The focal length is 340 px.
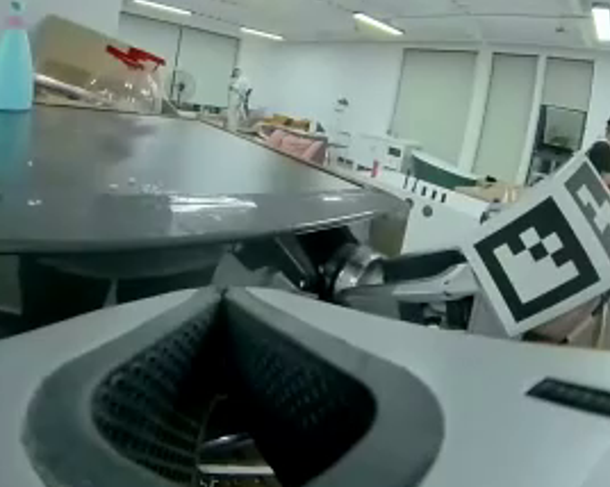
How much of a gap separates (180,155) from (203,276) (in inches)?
8.34

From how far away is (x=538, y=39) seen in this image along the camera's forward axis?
158.59 inches

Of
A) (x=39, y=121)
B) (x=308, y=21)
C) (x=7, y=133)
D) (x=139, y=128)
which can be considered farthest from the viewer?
(x=308, y=21)

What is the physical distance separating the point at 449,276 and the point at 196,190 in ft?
0.657

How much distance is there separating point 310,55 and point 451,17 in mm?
2304

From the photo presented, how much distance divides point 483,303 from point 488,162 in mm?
5767

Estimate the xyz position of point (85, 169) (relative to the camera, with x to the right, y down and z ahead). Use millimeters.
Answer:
(-180, -52, 244)

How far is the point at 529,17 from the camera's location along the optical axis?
3483 millimetres

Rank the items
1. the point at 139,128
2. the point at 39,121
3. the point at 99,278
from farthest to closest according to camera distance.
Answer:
the point at 139,128 > the point at 39,121 > the point at 99,278

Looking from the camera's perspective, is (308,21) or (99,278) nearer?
(99,278)

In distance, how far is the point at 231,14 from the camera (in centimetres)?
449.8

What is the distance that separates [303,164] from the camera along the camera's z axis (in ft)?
1.526

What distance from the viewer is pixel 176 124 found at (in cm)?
59.2

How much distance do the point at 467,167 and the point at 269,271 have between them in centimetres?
572.2

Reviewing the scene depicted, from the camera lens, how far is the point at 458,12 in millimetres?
3817

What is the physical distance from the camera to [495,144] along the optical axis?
5.012 metres

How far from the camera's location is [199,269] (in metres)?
0.208

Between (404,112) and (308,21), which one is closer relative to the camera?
(308,21)

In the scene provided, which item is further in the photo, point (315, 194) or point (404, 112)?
point (404, 112)

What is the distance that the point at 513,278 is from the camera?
19.3cm

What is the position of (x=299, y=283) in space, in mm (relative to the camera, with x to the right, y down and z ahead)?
(-4, 31, 282)

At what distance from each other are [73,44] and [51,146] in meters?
1.225

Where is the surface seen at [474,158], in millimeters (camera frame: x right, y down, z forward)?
(2687, -1180, 5241)
